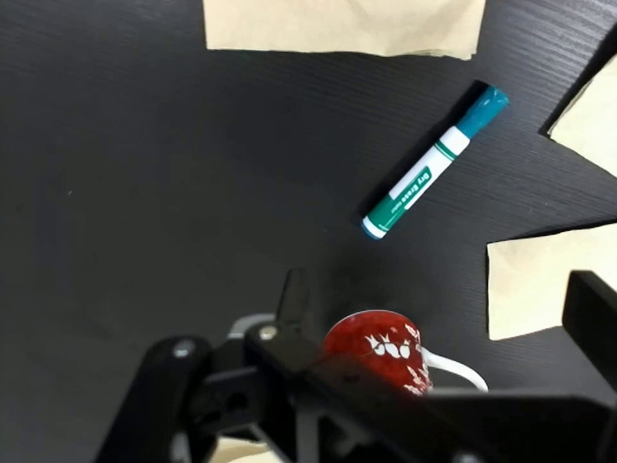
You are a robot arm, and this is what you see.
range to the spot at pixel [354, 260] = 38.4 centimetres
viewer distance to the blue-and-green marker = 32.3 centimetres
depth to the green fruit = not in frame
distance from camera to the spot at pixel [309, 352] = 10.5 centimetres
